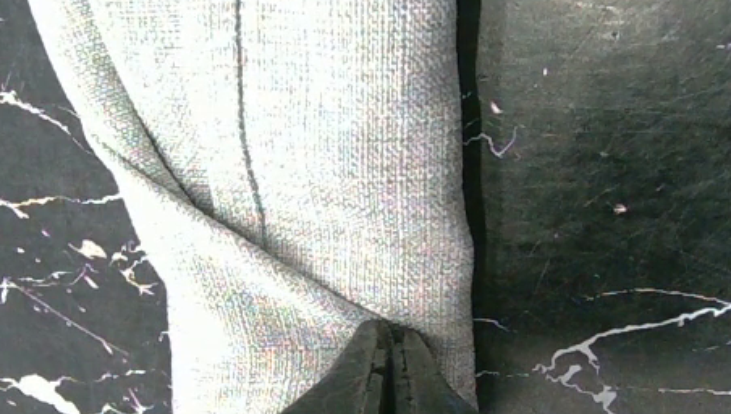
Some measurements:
From where the picture was taken, point (x=725, y=393) is about 128 millimetres away.
In camera coordinates, point (x=162, y=102) has a depth of 145 millimetres.
The direct distance between point (x=529, y=354) and point (x=725, y=393) works out to 38 millimetres.
Point (x=649, y=133) sits 120 millimetres from the camera.
The image puts point (x=452, y=308) at a depth of 140 millimetres.
The distance between the lens and point (x=173, y=7) is 137 millimetres.
Point (x=529, y=354) appears at a camera distance of 145 millimetres.
